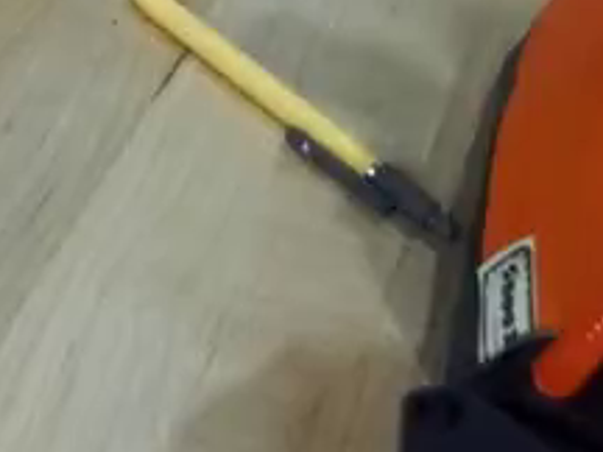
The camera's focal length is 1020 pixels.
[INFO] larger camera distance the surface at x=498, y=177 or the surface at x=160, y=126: surface at x=160, y=126
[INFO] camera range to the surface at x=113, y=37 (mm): 356
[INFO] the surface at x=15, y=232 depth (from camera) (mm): 294
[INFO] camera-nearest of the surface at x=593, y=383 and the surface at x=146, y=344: surface at x=593, y=383
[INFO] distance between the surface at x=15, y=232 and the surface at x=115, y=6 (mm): 107
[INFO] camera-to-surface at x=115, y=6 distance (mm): 366
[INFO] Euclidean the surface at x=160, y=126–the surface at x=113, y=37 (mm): 45
